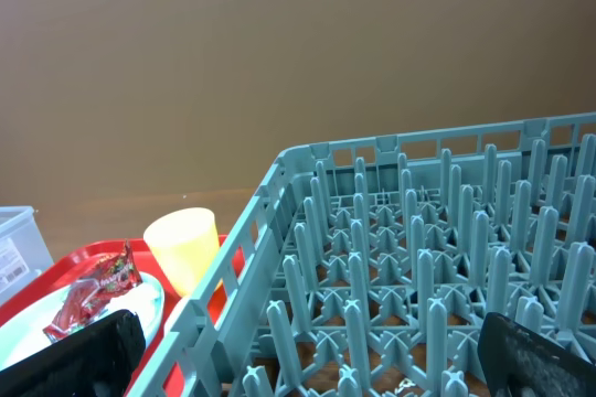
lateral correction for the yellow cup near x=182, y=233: Left: 0.13 meters.
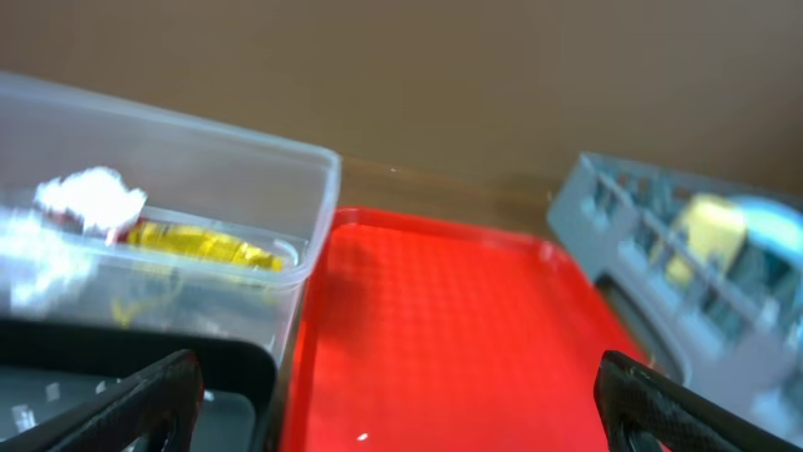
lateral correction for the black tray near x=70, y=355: Left: 0.19 meters.
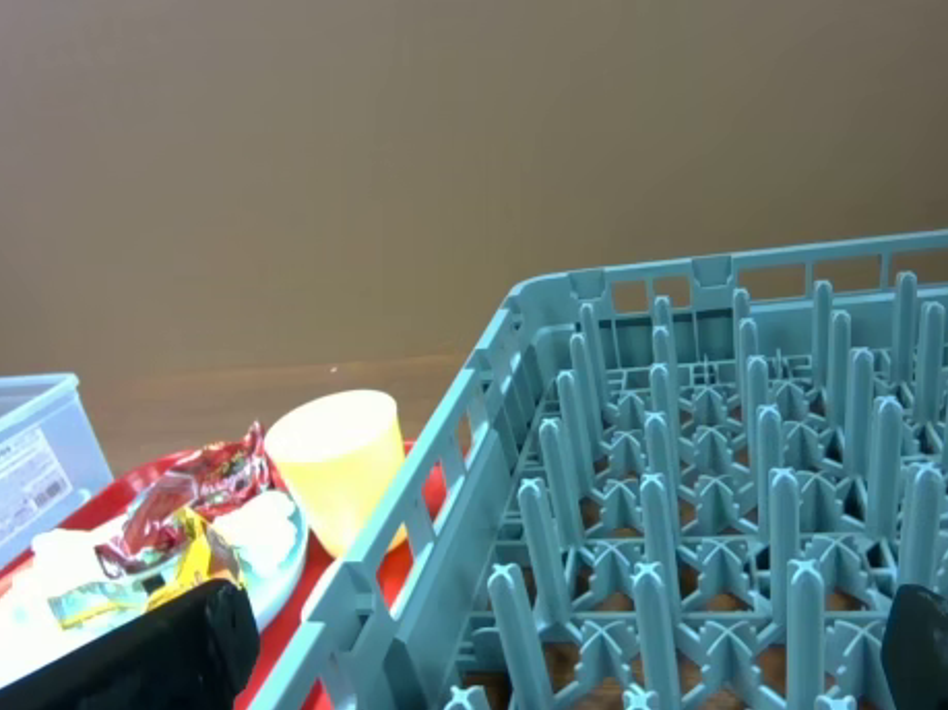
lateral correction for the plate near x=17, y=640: Left: 0.30 meters.
